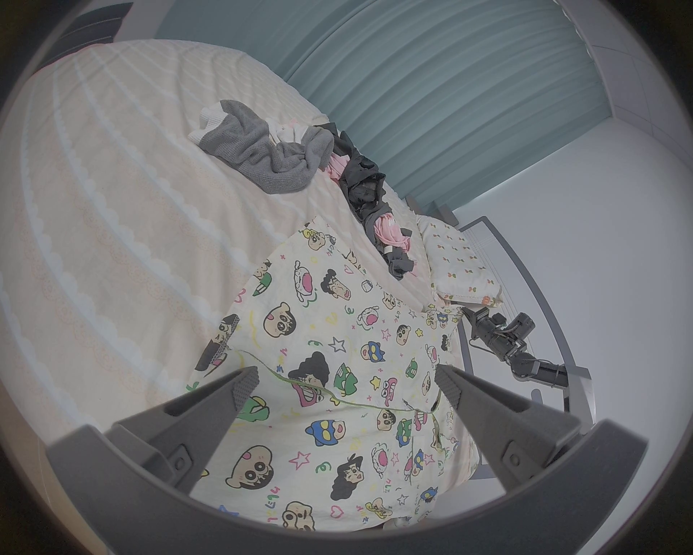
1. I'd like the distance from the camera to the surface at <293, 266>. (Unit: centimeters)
26.0
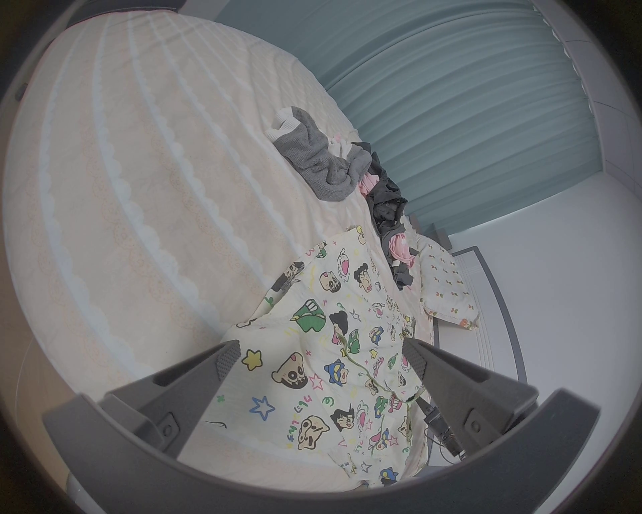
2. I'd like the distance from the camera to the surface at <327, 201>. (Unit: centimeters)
36.5
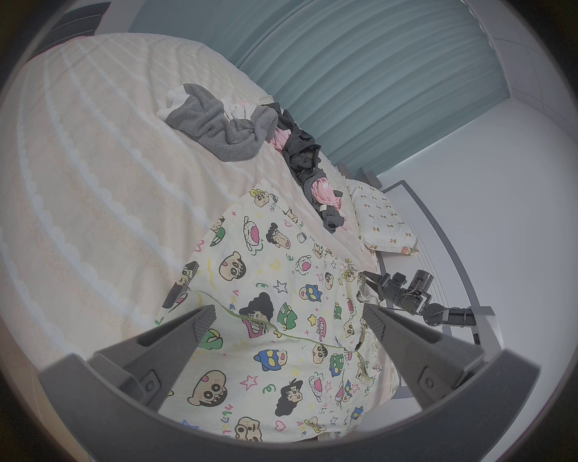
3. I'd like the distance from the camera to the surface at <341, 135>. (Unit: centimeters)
128.2
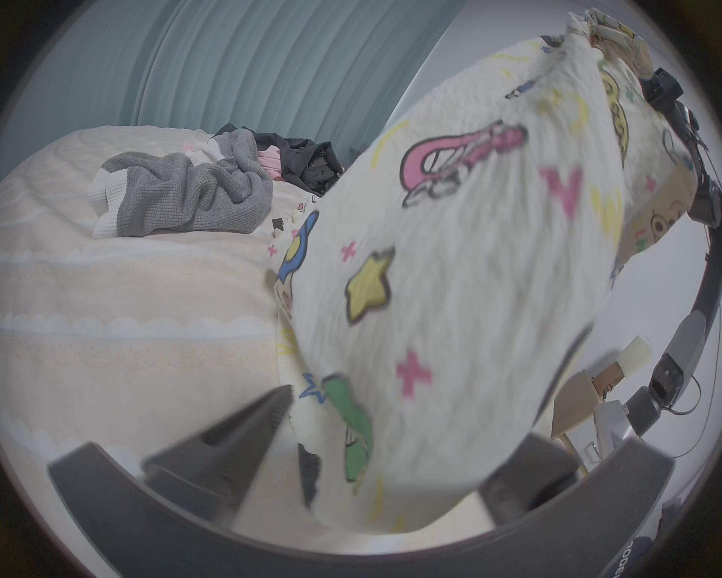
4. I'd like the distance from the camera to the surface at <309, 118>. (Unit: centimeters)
103.8
